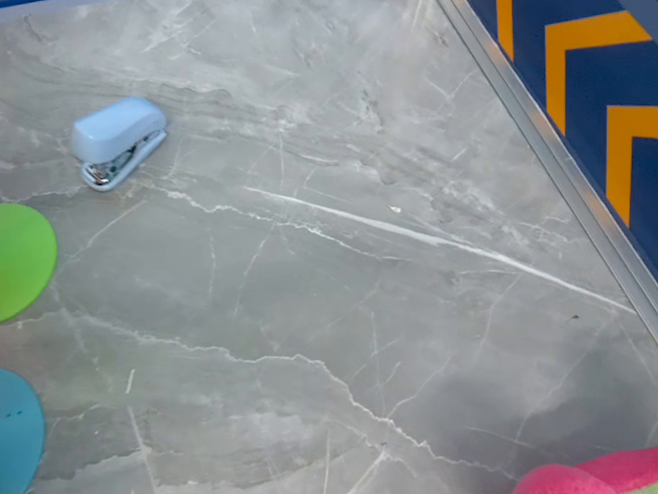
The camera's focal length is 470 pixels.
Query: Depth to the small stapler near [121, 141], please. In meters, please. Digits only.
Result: 0.270
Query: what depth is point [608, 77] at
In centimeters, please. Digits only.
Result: 36.4
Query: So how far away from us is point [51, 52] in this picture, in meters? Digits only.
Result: 0.334
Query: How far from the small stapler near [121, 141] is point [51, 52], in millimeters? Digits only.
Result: 132
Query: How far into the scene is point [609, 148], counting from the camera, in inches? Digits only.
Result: 14.7
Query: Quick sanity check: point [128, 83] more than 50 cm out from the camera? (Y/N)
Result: N
